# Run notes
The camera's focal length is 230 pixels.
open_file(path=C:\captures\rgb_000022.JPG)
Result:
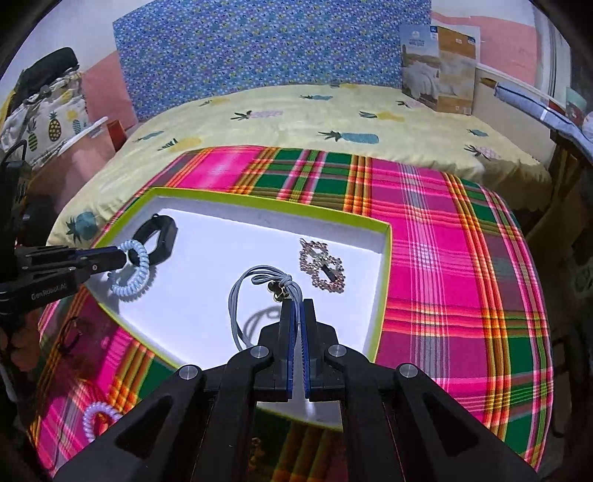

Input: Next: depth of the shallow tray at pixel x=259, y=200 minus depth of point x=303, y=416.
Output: Approximately 3.7 inches
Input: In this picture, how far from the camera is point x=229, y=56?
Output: Approximately 35.7 inches
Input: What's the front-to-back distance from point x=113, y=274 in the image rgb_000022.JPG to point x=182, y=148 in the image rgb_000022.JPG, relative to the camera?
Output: Approximately 16.2 inches
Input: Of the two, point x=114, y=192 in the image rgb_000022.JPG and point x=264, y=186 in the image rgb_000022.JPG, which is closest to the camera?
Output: Point x=264, y=186 in the image rgb_000022.JPG
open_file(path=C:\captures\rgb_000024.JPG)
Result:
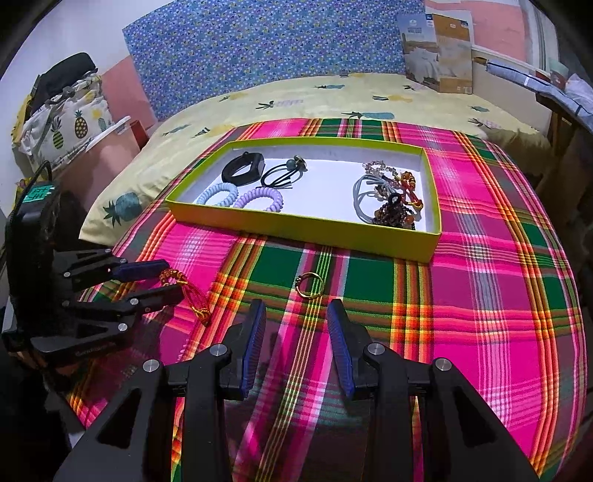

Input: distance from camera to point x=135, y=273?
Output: Approximately 6.9 inches
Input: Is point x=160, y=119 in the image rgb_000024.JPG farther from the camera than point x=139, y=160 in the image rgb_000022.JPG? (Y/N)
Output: Y
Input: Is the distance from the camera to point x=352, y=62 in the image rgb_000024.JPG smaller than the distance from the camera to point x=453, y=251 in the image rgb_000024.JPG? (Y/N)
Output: N
